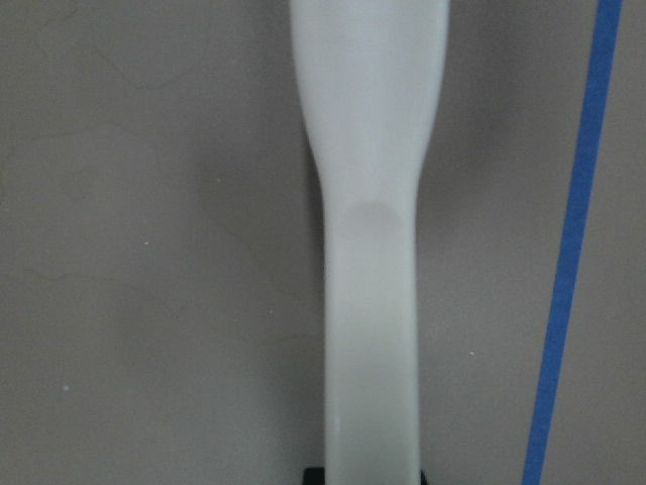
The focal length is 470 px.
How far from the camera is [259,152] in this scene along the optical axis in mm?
215

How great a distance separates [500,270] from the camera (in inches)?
8.91

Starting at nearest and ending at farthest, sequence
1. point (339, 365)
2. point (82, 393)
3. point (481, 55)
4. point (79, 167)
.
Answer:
point (339, 365)
point (481, 55)
point (79, 167)
point (82, 393)

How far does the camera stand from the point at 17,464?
26.9cm

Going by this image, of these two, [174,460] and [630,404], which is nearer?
[630,404]

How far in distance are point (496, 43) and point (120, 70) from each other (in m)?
0.17

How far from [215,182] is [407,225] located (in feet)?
0.38

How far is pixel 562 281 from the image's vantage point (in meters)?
0.23

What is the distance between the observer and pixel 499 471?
0.838 feet

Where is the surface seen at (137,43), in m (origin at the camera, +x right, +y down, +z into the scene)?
(-0.082, -0.087, 0.206)

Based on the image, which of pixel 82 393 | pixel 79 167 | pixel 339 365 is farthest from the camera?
pixel 82 393

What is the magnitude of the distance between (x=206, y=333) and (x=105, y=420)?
8.1 centimetres

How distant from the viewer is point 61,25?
0.21 m

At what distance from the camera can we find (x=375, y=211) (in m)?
0.13

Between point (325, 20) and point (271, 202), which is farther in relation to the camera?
point (271, 202)

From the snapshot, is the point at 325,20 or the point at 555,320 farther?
the point at 555,320

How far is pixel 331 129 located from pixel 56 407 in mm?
230

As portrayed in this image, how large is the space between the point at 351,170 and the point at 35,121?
0.17 metres

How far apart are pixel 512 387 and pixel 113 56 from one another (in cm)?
25.1

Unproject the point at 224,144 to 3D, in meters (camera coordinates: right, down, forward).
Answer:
(-0.046, -0.044, 0.215)

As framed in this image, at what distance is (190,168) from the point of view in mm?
219

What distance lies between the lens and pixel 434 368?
0.24 metres

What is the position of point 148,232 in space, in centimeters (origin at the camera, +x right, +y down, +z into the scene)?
(-8.6, -0.4, 22.9)
